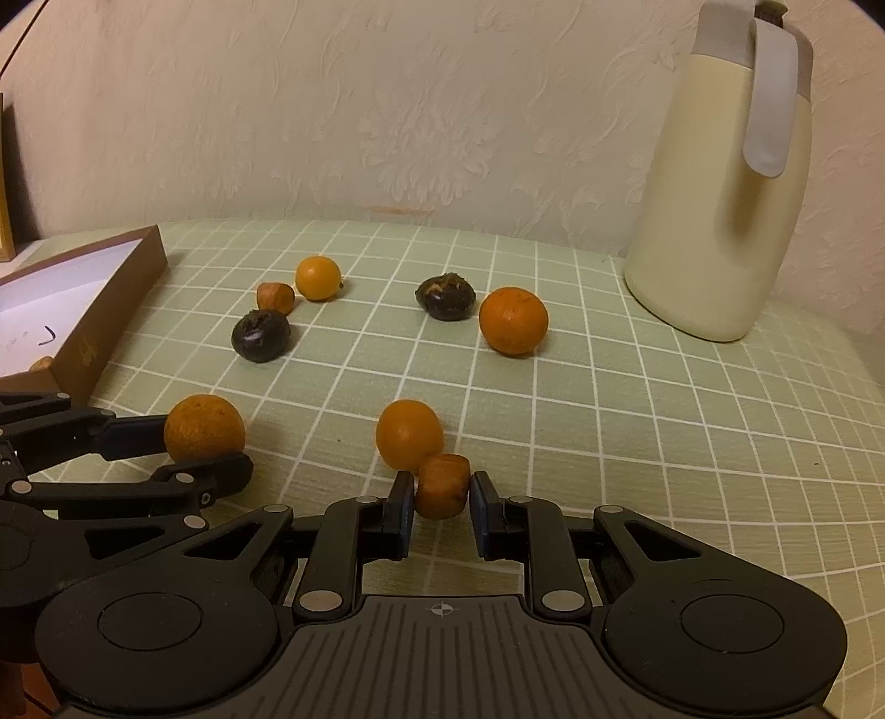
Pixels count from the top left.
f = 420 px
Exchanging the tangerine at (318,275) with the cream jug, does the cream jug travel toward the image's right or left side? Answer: Left.
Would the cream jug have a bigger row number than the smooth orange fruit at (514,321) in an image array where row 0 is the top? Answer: No.
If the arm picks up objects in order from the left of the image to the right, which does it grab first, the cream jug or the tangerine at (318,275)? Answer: The tangerine.
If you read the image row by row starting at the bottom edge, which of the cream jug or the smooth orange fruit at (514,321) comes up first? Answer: The smooth orange fruit.
